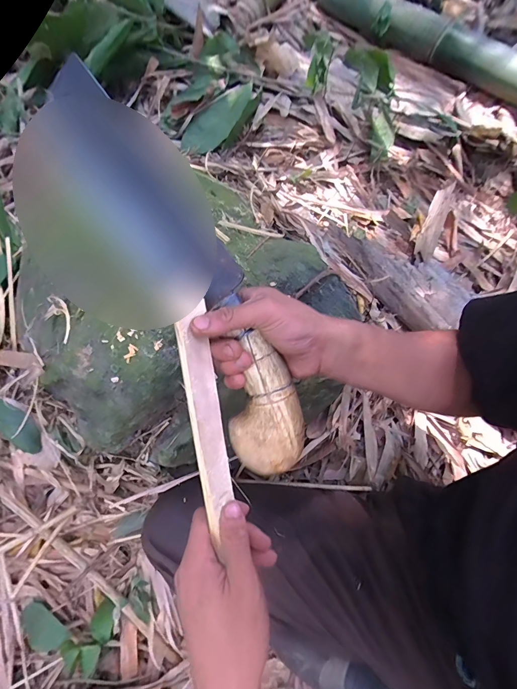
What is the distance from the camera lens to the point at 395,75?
76.3cm

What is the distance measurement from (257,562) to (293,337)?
0.684ft

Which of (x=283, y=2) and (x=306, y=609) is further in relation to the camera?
(x=283, y=2)

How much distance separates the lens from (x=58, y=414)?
497mm

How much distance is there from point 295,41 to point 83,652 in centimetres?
137.9

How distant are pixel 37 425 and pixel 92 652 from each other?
41.1 centimetres

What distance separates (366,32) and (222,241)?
3.081 ft

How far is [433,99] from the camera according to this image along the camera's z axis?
76.8 centimetres

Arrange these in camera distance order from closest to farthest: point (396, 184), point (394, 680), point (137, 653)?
point (394, 680) → point (137, 653) → point (396, 184)

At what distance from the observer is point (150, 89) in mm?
745

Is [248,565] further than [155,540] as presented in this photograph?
No

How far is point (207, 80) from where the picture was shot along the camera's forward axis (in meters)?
0.738

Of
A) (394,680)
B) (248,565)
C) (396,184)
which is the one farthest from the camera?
(396,184)

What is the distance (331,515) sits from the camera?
18.79 inches

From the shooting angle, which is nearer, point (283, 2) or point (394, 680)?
point (394, 680)

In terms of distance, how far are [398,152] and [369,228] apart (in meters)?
0.199

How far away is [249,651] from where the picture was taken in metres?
0.230

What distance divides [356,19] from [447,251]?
856mm

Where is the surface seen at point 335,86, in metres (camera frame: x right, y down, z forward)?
(0.177, -0.594, 0.781)

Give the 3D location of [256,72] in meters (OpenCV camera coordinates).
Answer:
(-0.004, -0.600, 0.748)

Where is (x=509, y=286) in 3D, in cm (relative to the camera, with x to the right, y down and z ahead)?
(49.3, -11.4, 66.7)

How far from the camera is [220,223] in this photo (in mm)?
471

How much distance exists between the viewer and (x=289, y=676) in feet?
1.712
